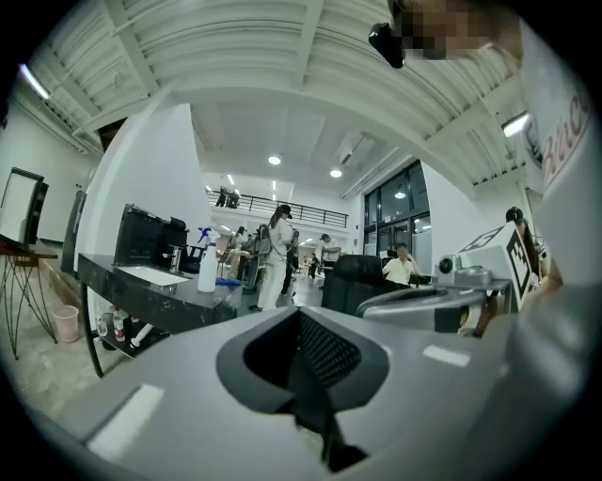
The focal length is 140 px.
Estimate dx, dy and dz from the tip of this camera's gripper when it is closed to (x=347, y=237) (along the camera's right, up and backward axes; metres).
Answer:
(2.225, 0.170, -6.542)

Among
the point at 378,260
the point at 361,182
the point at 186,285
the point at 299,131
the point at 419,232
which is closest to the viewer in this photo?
the point at 186,285

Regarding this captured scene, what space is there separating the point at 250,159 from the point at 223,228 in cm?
337.2

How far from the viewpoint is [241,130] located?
14.081ft

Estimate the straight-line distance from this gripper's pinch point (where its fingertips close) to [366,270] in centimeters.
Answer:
72.1

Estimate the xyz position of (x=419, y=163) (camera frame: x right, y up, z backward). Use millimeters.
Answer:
(3803, 2435, -3442)

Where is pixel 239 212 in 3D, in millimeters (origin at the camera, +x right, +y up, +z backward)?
(-2584, 1126, -5606)

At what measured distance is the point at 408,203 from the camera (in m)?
3.89

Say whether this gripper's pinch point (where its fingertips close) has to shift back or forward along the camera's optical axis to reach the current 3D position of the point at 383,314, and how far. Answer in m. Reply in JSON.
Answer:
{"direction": "back", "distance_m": 0.027}

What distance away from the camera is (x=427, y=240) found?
3.11m

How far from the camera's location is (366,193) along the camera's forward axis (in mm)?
6067

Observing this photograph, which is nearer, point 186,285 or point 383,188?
point 186,285

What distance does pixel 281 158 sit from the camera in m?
5.61

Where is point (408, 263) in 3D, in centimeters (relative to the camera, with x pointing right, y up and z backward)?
(146.1, -32.6, -165.0)

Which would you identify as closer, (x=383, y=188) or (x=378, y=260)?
(x=378, y=260)

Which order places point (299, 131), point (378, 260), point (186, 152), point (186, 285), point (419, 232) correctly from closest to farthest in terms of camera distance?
point (186, 285)
point (378, 260)
point (186, 152)
point (419, 232)
point (299, 131)

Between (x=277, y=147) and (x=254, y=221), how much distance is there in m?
3.20

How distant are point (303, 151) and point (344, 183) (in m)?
2.64

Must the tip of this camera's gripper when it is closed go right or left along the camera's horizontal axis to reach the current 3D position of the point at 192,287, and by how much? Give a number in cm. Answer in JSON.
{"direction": "left", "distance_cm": 51.0}

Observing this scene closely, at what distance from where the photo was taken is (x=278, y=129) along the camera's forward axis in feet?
14.02

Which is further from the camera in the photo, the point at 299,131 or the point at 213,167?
the point at 213,167

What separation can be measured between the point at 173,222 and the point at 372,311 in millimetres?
2435

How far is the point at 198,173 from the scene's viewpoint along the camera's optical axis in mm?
2955

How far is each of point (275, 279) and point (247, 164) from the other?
612.3 cm

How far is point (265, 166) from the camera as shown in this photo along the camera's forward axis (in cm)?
609.0

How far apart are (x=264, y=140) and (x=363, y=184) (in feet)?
14.79

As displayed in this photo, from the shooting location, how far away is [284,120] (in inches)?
154.31
